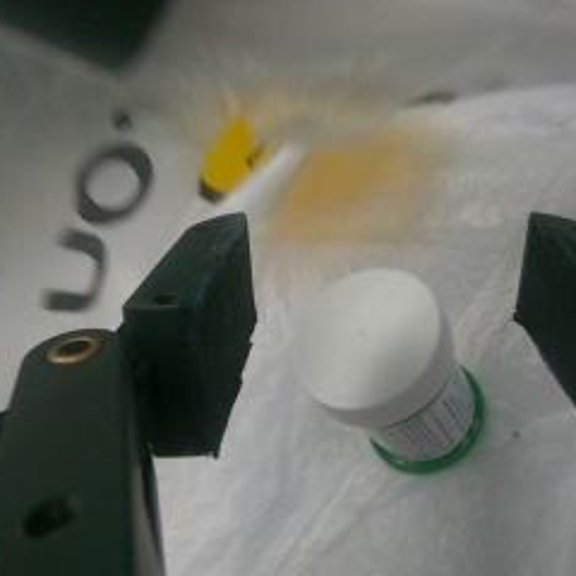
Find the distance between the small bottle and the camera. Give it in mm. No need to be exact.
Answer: Close to 121 mm.
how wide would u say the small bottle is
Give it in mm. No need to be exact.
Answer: Around 34 mm across.
